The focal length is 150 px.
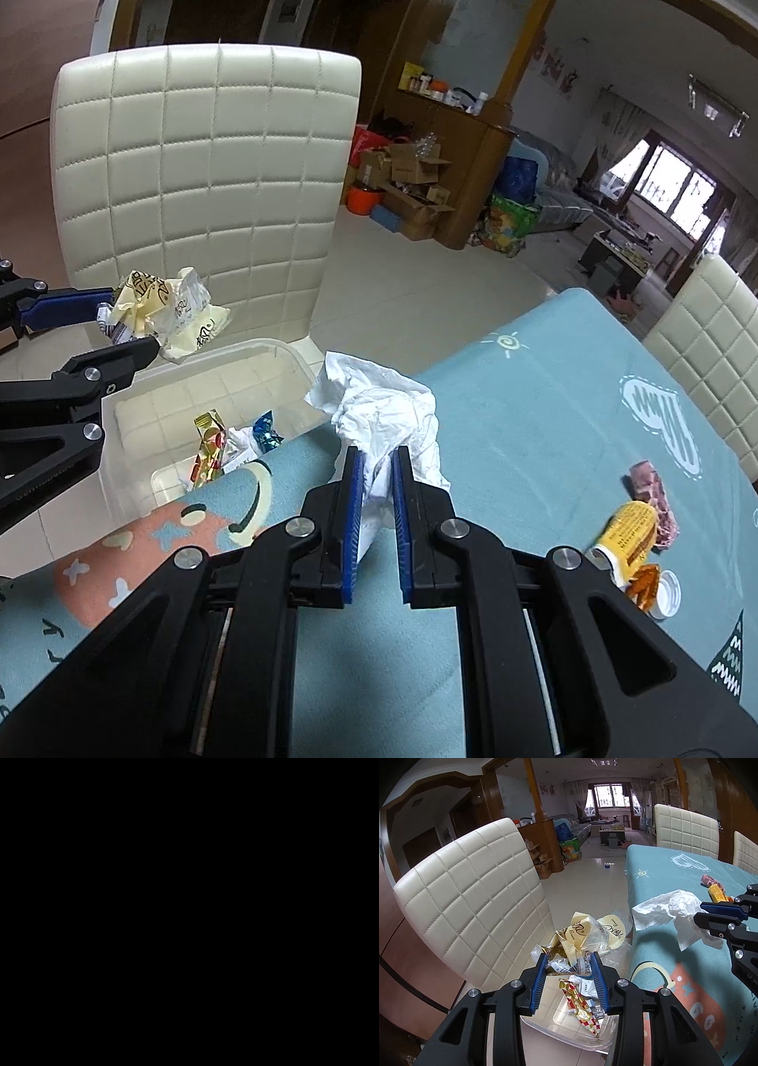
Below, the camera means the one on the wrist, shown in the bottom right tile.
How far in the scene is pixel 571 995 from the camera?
35.9 cm

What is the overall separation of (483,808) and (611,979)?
107.27 inches

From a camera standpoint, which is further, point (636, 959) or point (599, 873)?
point (599, 873)

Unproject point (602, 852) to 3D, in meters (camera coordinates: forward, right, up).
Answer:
(2.654, 0.672, 1.336)

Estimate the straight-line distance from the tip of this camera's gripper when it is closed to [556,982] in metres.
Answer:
0.39

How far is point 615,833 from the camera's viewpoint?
2.60 metres

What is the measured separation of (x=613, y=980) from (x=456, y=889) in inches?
12.93

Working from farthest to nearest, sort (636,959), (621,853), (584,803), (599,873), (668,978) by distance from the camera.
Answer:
(584,803) → (621,853) → (599,873) → (636,959) → (668,978)

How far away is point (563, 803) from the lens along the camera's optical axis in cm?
395.2

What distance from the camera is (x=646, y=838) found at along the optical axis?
10.866 feet

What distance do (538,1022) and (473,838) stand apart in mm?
555

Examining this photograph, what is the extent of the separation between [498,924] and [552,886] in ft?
5.37

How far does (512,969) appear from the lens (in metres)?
0.41

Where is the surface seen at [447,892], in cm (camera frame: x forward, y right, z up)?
(22.1, -25.0, 5.5)

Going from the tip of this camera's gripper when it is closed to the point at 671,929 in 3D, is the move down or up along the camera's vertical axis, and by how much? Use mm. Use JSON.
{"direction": "up", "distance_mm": 20}

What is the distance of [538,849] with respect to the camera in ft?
6.64

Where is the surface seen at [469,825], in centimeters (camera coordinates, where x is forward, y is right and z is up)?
(196.5, -199.8, 189.7)

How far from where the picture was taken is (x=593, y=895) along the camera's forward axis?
5.276ft

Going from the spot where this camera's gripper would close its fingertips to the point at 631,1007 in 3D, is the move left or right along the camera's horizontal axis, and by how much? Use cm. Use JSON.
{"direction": "right", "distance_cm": 3.0}

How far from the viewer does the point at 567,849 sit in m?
2.32

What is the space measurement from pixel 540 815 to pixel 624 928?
7.324ft

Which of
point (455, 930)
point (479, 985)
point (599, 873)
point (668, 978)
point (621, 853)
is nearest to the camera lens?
point (668, 978)

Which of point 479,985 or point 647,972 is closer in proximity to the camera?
point 647,972

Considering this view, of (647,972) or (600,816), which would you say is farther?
(600,816)

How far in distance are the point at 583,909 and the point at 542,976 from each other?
1.38 meters

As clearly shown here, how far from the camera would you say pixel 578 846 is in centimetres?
242.6

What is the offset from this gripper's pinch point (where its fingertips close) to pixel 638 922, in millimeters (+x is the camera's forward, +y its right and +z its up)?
(46, 91, 30)
